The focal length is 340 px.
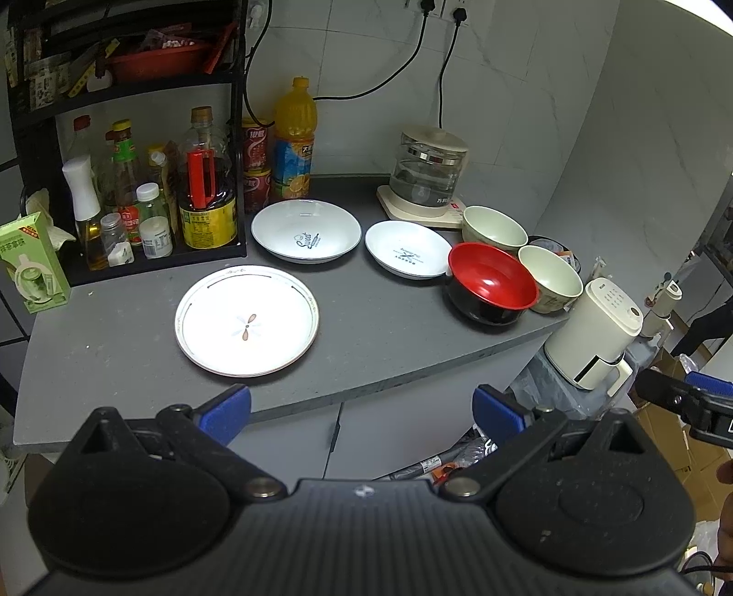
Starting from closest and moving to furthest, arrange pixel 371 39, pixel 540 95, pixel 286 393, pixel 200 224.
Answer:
pixel 286 393
pixel 200 224
pixel 371 39
pixel 540 95

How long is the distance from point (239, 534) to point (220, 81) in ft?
1.666

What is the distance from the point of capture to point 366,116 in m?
0.668

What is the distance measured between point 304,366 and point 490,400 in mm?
335

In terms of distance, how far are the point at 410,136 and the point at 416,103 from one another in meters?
0.154

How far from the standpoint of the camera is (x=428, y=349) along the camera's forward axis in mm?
488

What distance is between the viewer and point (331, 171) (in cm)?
74.2

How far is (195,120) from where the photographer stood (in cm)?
40.1

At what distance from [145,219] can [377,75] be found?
0.534 metres

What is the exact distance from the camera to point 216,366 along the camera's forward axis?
377mm

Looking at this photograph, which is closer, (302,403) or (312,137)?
(302,403)

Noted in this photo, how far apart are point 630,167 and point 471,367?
91.1 centimetres

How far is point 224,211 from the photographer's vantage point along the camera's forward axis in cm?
49.2

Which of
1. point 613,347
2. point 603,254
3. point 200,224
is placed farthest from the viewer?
point 603,254

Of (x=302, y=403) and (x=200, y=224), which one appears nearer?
(x=302, y=403)

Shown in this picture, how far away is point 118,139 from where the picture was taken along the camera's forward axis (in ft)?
1.228

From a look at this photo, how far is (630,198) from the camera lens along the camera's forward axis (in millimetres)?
822

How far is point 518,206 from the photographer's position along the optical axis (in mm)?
1085

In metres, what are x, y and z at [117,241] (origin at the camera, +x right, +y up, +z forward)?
(-0.396, 0.106, 0.437)

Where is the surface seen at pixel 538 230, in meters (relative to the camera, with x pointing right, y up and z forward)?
(0.693, 0.307, 1.219)

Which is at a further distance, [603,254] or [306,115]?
[603,254]

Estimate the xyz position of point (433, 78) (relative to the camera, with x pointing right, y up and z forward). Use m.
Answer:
(0.158, 0.525, 0.644)

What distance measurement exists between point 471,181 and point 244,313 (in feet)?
2.511
